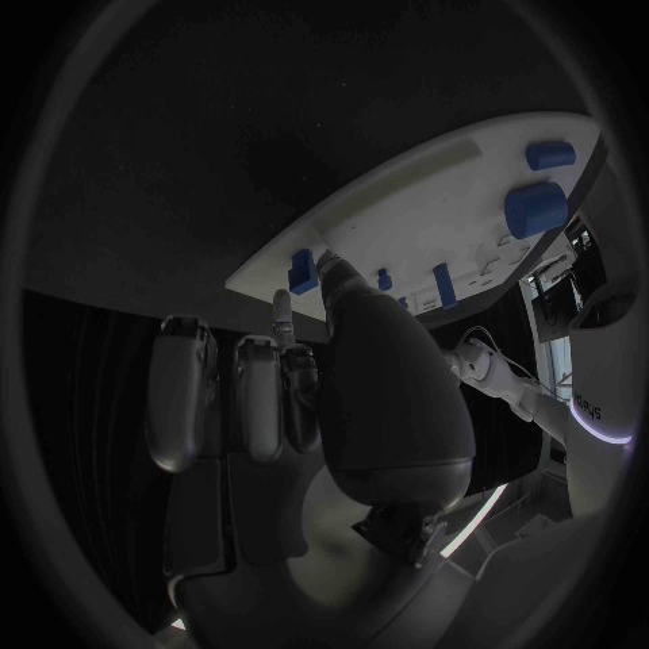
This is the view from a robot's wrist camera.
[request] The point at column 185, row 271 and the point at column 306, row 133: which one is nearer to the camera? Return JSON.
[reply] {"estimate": "point at column 306, row 133"}
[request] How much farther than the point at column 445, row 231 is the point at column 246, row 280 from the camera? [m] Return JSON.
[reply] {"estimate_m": 0.050}
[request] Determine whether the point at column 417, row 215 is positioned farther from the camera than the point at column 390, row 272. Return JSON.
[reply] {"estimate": false}
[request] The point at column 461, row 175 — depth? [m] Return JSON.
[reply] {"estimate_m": 0.072}
